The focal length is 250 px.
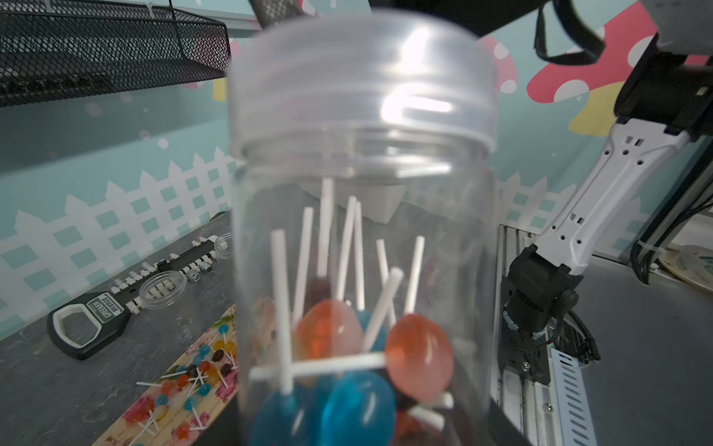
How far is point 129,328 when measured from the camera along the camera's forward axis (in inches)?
15.48

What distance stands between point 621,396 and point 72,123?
110.1 centimetres

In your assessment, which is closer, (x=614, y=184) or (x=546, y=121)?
(x=614, y=184)

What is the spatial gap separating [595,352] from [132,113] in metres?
1.083

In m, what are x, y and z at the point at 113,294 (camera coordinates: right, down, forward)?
(-0.435, 0.128, 0.437)

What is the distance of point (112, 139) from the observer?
1.770 feet

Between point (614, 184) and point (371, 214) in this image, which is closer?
point (371, 214)

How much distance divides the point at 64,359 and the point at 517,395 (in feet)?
2.220

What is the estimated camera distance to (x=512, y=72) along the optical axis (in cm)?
56.2

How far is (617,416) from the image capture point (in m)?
0.400

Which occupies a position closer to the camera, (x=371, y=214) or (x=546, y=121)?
(x=371, y=214)

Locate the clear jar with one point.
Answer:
(362, 201)

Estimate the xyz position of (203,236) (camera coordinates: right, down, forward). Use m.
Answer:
(-0.378, 0.046, 0.601)

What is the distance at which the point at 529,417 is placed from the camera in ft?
1.246

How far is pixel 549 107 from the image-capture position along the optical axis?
56.6cm

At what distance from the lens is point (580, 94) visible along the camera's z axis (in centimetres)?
53.8

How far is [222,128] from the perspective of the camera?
76.2cm

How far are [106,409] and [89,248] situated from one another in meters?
0.347
